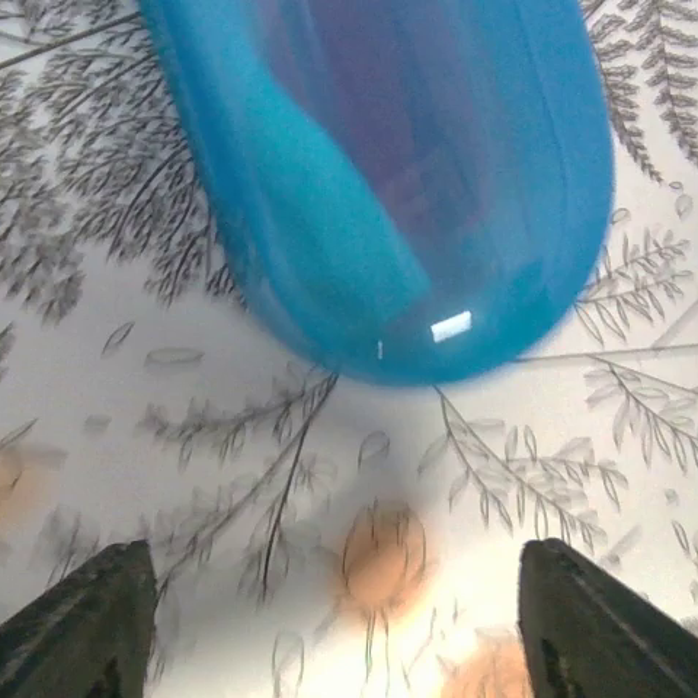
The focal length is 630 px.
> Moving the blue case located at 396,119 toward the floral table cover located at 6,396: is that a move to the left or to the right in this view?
left
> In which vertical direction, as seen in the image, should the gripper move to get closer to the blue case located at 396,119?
up
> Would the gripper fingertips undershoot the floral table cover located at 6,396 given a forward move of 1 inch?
no
